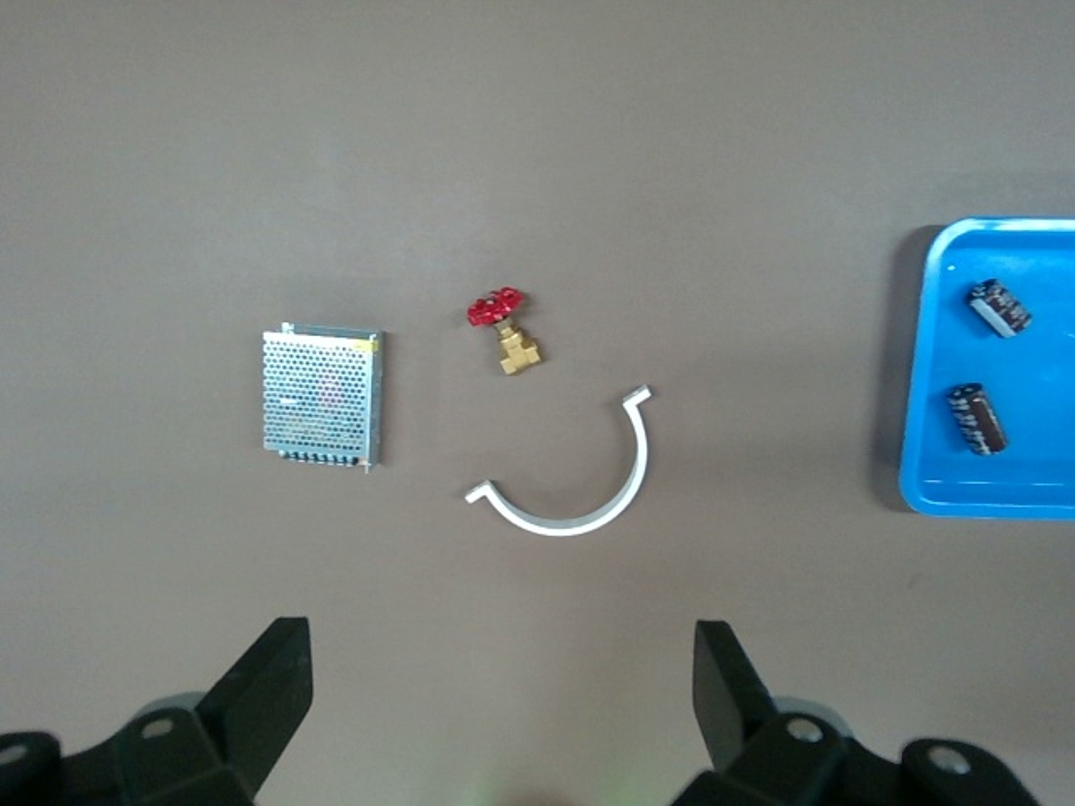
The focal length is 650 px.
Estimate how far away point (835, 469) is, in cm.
61.7
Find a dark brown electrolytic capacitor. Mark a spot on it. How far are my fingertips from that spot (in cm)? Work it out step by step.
Where the fingertips would meet: pixel (501, 656), depth ≈ 16.4 cm
Dark brown electrolytic capacitor: pixel (980, 427), depth ≈ 57.5 cm
Ahead = object depth − fingertip depth = 57.5 − 16.4 = 41.1 cm
Right of the fingertips ≈ 40.0 cm
Down from the fingertips ≈ -4.7 cm
Distance = √(ahead² + right² + down²) = √(41.1² + 40.0² + (-4.7)²) = 57.5 cm
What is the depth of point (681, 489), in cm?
62.8
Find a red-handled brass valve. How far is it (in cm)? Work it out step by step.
Position in the image: (494, 309)
Edges: (488, 293), (524, 369)
Size in the image = √((524 − 488)² + (369 − 293)²) = 84 px
Physical size ≈ 7.5 cm
Distance from the camera = focal length × physical size ÷ size in the image = 650 × 7.5 ÷ 84 = 58.0 cm
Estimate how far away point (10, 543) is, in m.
0.673
